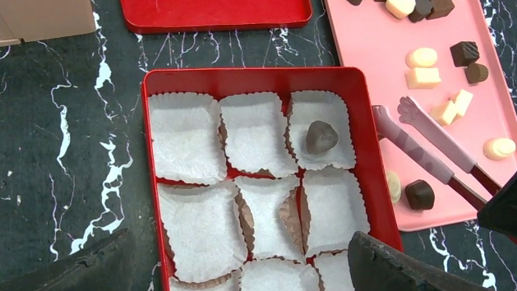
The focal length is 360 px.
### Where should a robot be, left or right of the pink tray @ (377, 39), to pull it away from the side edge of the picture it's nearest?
left

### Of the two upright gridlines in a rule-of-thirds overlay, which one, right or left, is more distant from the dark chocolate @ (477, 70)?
left

